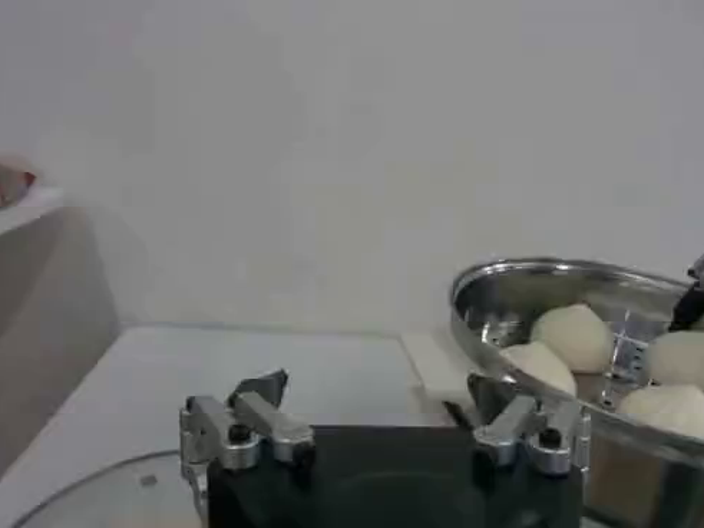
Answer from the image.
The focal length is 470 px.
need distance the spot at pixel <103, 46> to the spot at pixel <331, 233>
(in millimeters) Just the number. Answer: 385
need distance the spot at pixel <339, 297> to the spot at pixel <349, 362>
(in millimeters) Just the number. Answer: 105
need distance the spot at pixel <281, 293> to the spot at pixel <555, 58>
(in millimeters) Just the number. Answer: 508
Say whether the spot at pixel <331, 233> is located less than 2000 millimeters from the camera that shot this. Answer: Yes.
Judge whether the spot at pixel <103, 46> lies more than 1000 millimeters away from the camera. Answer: No.
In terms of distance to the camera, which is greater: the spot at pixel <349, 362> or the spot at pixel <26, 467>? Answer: spot at pixel <349, 362>
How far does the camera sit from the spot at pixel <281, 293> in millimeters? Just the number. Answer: 741
